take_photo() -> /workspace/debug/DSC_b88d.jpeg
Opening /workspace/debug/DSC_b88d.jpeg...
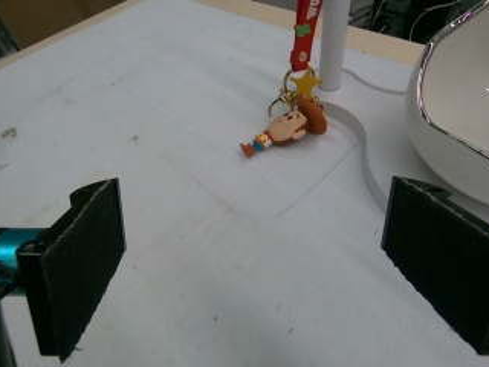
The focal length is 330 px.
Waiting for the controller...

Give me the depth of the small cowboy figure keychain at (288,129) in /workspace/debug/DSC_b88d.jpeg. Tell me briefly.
Roughly 27.3 cm from the viewpoint.
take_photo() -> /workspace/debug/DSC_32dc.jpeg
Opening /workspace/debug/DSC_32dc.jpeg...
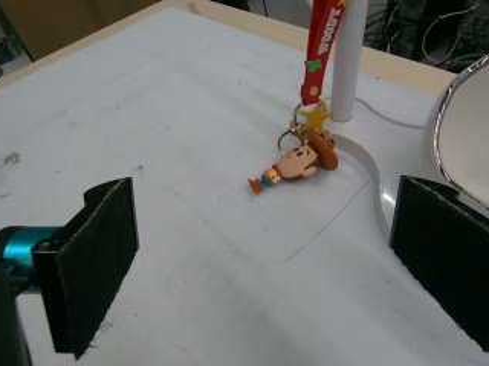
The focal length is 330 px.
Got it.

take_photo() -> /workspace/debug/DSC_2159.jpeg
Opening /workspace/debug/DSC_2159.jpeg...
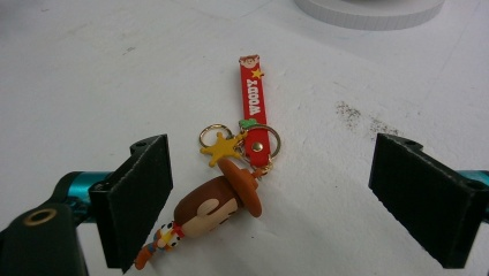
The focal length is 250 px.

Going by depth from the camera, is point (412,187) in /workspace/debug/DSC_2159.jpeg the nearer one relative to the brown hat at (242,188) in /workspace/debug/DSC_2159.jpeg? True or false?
True
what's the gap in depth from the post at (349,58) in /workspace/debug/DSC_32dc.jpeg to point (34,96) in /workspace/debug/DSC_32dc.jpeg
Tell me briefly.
Just about 16.7 cm.
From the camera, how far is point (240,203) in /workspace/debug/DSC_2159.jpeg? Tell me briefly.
12.8 cm or so.
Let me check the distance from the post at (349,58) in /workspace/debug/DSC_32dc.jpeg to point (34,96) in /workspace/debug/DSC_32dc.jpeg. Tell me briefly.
Close to 39.3 cm.
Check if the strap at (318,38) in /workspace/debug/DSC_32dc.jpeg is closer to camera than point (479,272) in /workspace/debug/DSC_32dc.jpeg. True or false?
False
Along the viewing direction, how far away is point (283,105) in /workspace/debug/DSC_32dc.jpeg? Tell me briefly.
Maybe 34.1 cm.
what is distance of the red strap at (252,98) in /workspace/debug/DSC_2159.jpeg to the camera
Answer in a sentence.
I'd estimate 19.1 cm.
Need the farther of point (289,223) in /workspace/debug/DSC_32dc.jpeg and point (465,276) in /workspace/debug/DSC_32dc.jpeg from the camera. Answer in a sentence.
Point (289,223) in /workspace/debug/DSC_32dc.jpeg is deeper.
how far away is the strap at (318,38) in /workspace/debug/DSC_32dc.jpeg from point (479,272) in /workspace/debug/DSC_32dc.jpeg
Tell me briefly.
Best guess: 19.3 cm.
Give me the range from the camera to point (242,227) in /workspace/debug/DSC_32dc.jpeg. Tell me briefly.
Maybe 25.2 cm.
